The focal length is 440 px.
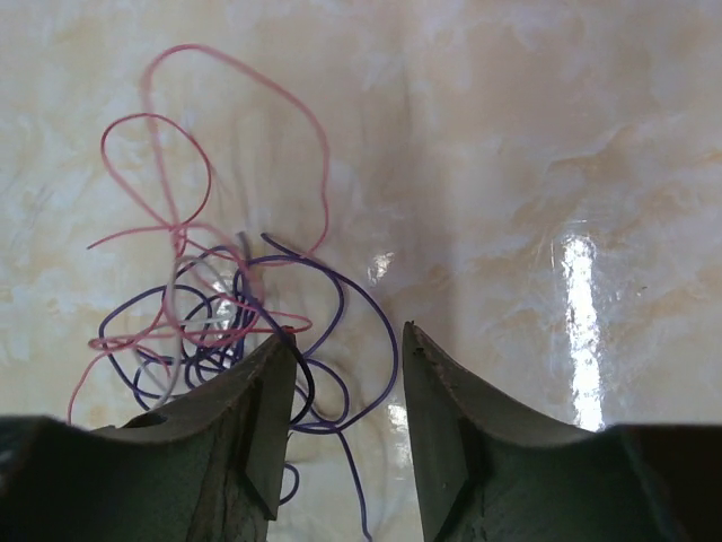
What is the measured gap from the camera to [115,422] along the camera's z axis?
0.210m

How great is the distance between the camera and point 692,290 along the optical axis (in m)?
0.151

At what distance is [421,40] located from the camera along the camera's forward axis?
16.5cm

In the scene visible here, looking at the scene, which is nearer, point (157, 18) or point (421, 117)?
point (421, 117)

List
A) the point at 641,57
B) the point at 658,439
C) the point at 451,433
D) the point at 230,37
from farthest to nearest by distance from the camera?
the point at 230,37 > the point at 641,57 > the point at 451,433 > the point at 658,439

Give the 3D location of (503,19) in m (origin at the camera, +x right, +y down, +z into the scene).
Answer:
(0.051, -0.092, 0.158)

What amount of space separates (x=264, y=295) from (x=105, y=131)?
106mm

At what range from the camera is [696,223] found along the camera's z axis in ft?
0.489

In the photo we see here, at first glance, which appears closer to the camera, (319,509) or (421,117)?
(421,117)

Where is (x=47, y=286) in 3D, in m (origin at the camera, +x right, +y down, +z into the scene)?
(-0.152, 0.006, 0.212)

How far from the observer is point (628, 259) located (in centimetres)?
15.5

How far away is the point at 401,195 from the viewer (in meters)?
0.171

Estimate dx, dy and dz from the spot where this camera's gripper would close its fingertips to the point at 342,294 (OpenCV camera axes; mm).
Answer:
(-4, -12, 30)

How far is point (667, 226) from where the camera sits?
151 mm

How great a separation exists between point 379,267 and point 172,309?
9.7cm

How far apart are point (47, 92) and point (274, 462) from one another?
0.207 m

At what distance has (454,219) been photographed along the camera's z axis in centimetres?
16.7

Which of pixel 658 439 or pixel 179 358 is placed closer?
pixel 658 439

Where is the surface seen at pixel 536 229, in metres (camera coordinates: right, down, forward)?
(0.064, -0.016, 0.161)

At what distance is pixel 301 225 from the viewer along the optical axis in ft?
0.594

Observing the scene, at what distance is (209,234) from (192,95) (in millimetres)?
59

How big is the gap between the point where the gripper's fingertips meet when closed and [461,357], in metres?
0.049

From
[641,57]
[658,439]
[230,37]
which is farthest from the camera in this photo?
[230,37]

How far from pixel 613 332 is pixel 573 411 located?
0.107 ft

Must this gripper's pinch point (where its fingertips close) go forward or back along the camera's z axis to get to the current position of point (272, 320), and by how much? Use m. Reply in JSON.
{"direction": "forward", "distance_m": 0.037}

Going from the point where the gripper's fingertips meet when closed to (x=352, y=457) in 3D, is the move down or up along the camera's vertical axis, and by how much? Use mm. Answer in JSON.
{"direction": "down", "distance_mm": 56}

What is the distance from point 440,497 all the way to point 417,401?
2.8 centimetres
